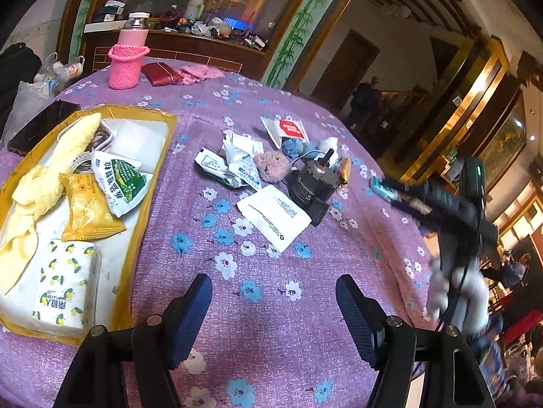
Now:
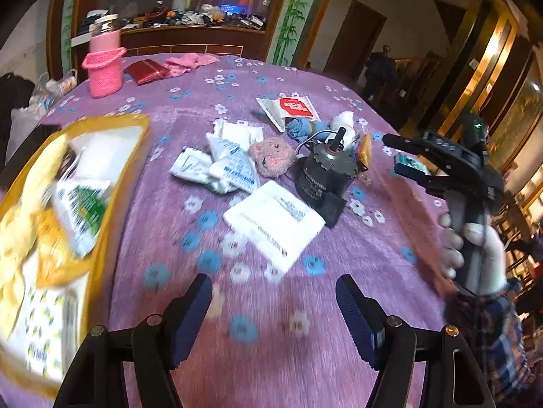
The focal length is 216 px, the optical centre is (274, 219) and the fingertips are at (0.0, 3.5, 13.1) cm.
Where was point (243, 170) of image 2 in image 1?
[251, 172]
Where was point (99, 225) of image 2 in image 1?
[133, 195]
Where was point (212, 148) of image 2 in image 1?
[226, 152]
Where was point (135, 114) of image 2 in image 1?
[161, 112]
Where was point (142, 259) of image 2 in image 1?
[170, 228]
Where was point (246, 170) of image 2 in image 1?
[254, 173]
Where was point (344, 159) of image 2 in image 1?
[330, 174]
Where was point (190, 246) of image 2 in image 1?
[208, 224]
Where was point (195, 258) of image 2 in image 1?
[213, 234]
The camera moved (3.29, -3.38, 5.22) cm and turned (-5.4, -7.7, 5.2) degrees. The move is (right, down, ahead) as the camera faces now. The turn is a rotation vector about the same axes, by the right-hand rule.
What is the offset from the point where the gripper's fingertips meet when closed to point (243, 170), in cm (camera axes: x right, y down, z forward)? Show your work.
Match in image 1: (251, 172)
Lens distortion: small
Without the rotation = (251, 172) rotated by (5.4, 7.7, -5.2) degrees = (275, 152)
Parallax in x = 275 − 243 = 32 px
Pixels from centre = 275 − 274 = 1 px
Depth = (focal length × move right − pixels from centre × move ahead) ÷ parallax = (216 × 3.29 − 1 × 5.22) ÷ 32 = (710.64 − 5.22) ÷ 32 = 705.42 ÷ 32 = 22.0 cm
Right of the camera = (x − centre x) × depth ÷ focal length = (243 − 274) × 22.0 ÷ 216 = -3.2 cm
Down from the camera = (y − centre y) × depth ÷ focal length = (170 − 219) × 22.0 ÷ 216 = -5.0 cm
Offset = (right, down, depth) − fingertips = (-3.2, -5.0, 22.0) − (0.0, 3.5, 13.1) = (-3.2, -8.5, 8.9) cm
Between the fingers? no
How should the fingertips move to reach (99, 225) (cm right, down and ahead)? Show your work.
Match in image 1: (133, 195)
Lens distortion: too large to triangulate
Depth ≈ 13.2 cm
Right of the camera ≈ -14.2 cm
Down from the camera ≈ 0.5 cm
Offset = (right, down, depth) − fingertips = (-14.2, 0.5, 13.2) − (0.0, 3.5, 13.1) = (-14.2, -3.0, 0.1) cm
Between the fingers? no
